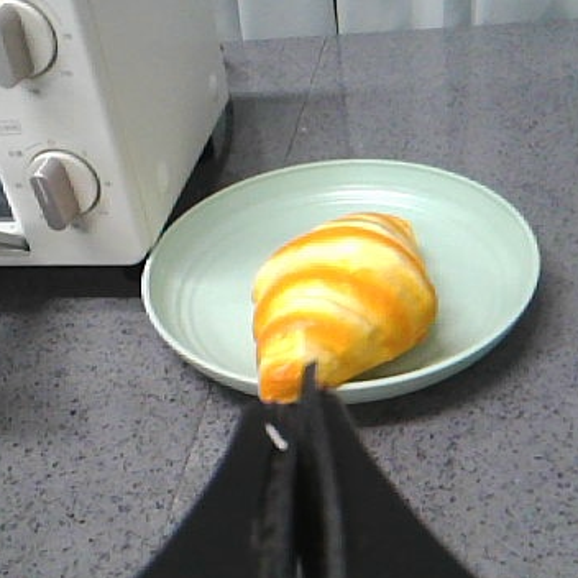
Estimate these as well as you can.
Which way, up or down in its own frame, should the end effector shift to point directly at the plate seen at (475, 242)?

down

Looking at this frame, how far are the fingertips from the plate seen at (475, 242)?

0.328 metres

